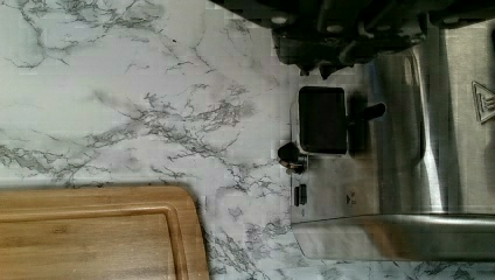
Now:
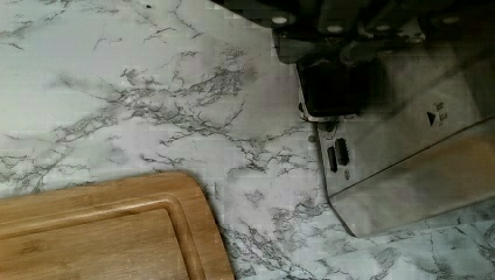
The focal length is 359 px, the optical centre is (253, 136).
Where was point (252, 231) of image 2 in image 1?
[229, 239]
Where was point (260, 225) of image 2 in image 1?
[236, 236]
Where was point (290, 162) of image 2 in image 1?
[268, 188]
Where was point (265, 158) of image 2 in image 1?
[249, 181]
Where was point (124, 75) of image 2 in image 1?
[147, 98]
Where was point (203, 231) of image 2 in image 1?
[191, 236]
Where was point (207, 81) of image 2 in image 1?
[212, 111]
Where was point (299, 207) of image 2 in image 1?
[269, 225]
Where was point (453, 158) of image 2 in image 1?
[358, 231]
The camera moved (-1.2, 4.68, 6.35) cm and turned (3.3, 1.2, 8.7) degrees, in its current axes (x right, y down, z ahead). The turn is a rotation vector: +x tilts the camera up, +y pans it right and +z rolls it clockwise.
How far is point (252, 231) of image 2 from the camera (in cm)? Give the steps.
Match in image 1: (229, 239)
Lens distortion: small
Corrected for the turn = (229, 239) rotated by (-3.3, -1.2, -8.7) degrees = (239, 265)
Disparity in y = 265 - 231 = 34 px
Pixels from centre = 265 - 136 = 129 px
Depth = (focal length * move down - pixels from centre * move ahead) / disparity = (359 * 4.68 - 129 * 6.35) / 34 = (1680.12 - 819.15) / 34 = 860.97 / 34 = 25.3 cm
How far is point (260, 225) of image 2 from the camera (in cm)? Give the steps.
Match in image 1: (236, 236)
Lens distortion: small
Corrected for the turn = (236, 236) rotated by (-3.3, -1.2, -8.7) degrees = (245, 261)
Disparity in y = 261 - 225 = 36 px
Pixels from centre = 261 - 136 = 125 px
Depth = (focal length * move down - pixels from centre * move ahead) / disparity = (359 * 4.68 - 125 * 6.35) / 36 = (1680.12 - 793.75) / 36 = 886.37 / 36 = 24.6 cm
